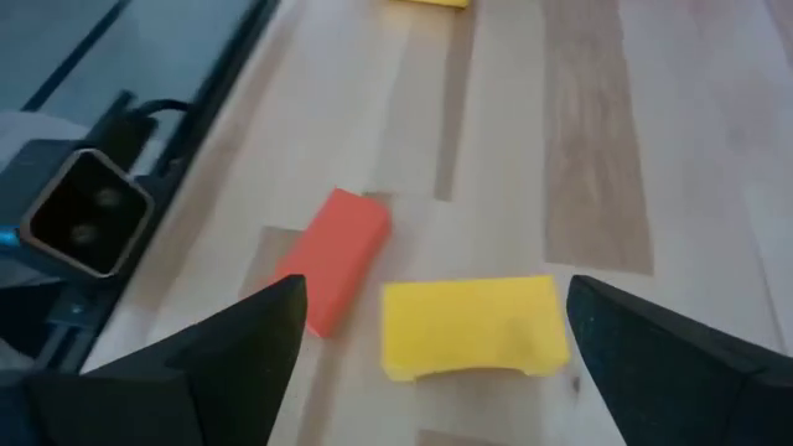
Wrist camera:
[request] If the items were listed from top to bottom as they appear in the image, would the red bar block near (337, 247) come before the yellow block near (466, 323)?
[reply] yes
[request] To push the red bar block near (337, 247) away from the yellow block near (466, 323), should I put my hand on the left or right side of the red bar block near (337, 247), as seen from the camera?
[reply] right
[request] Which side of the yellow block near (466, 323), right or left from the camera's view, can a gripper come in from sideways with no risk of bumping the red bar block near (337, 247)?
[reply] right
